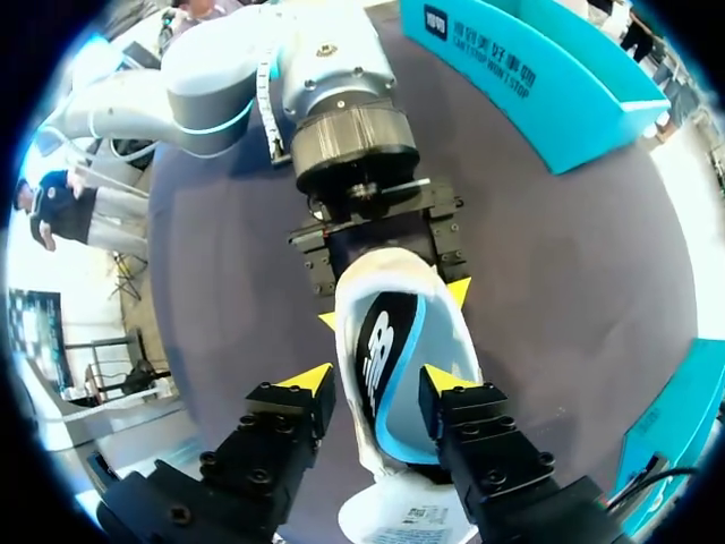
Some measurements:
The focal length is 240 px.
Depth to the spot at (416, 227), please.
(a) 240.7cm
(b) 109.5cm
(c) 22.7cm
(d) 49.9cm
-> (c) 22.7cm
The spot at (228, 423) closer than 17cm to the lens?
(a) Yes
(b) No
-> (b) No
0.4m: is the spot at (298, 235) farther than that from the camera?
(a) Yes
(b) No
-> (b) No
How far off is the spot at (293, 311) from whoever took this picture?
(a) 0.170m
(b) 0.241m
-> (b) 0.241m
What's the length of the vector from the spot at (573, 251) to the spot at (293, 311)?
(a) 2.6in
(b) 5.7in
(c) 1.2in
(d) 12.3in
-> (d) 12.3in
